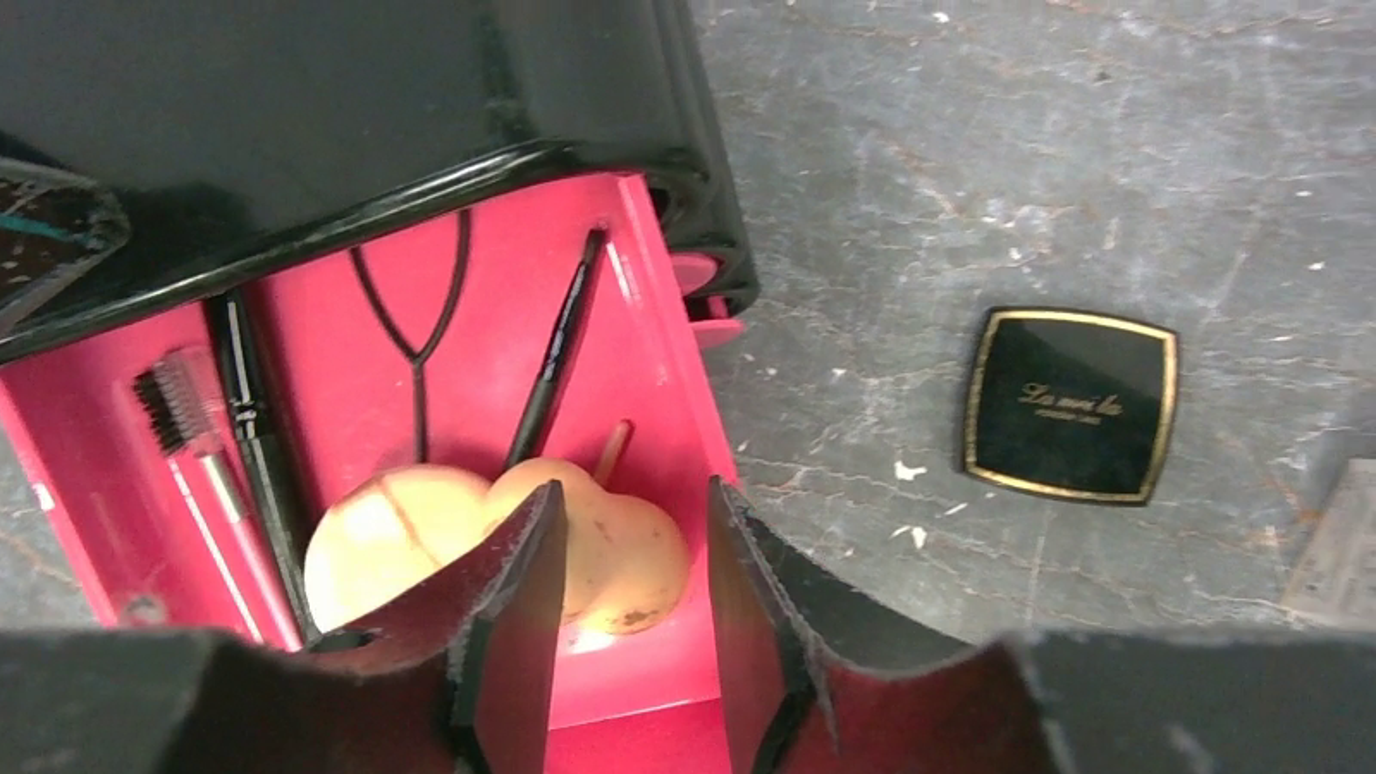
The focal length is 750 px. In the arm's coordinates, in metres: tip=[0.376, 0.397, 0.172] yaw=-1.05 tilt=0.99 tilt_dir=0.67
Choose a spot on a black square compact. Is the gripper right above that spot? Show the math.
Black square compact: pixel (1074, 374)
Where the gripper would land: (674, 494)
Gap right in the picture ≈ 0.124 m
Gap up in the picture ≈ 0.041 m
Picture right, in the arm's axes = (cos(yaw), sin(yaw)) = (cos(-1.05), sin(-1.05)) = (0.498, -0.867)
Picture up, in the arm's axes = (-sin(yaw), cos(yaw)) = (0.867, 0.498)
Move = gap right × picture right + gap up × picture up = 0.124 × (0.498, -0.867) + 0.041 × (0.867, 0.498) = (0.097, -0.087) m
New position = tip + move = (0.376, 0.397) + (0.097, -0.087) = (0.473, 0.310) m
Distance to move = √(0.097² + (-0.087)²) = 0.130 m
Lined up (within 0.02 m)? 0.130 ≥ 0.02, so no
